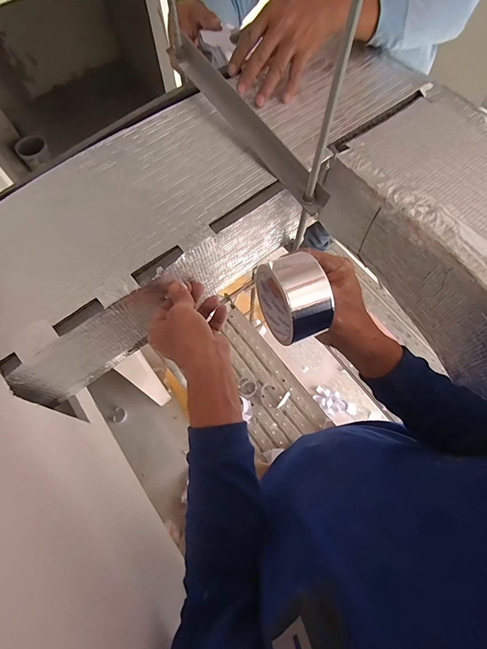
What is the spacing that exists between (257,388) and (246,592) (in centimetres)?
134.3

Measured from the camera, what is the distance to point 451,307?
436mm

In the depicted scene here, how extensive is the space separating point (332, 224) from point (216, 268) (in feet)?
0.683

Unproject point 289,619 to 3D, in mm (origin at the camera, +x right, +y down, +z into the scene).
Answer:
(30, 192, 224)

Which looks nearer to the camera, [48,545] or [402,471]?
[48,545]

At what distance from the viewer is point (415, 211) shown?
428 millimetres

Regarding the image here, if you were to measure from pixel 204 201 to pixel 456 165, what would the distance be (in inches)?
13.29

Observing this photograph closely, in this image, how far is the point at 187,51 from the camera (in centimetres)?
48.4

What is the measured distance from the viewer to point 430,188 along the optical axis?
17.42 inches

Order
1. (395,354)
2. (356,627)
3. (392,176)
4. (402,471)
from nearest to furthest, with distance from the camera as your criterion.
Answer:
(356,627)
(402,471)
(395,354)
(392,176)

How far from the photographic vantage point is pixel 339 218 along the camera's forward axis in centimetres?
53.6

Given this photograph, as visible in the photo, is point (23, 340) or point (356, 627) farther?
point (23, 340)

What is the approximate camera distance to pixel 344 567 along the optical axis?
0.233 m

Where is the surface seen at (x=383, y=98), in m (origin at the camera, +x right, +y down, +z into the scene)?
(0.212, -0.344, 0.523)

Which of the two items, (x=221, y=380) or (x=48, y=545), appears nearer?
(x=48, y=545)

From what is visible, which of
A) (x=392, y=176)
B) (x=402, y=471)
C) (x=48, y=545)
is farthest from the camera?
(x=392, y=176)

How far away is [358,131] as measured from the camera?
497mm

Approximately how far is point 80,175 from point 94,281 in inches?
6.63

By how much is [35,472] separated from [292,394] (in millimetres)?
1352

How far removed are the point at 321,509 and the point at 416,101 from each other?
577 millimetres

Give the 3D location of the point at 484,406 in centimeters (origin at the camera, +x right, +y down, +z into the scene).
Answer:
(27.2, 9.2, 38.7)

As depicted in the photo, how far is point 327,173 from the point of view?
489 millimetres

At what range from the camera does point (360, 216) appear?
0.495 m
